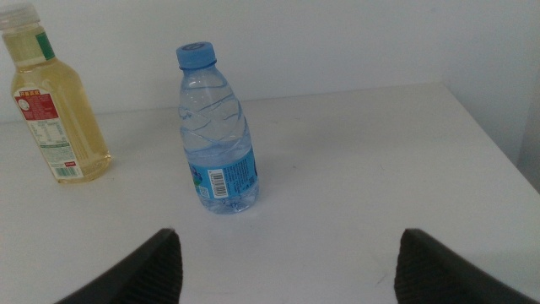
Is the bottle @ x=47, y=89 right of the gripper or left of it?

left

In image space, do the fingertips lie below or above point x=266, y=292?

above

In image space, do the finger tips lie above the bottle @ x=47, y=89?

no

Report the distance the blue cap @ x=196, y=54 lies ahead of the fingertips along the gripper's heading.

22.1 cm

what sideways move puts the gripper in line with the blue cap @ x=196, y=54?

left 6.8 cm

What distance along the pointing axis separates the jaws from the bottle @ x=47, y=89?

31.2 cm

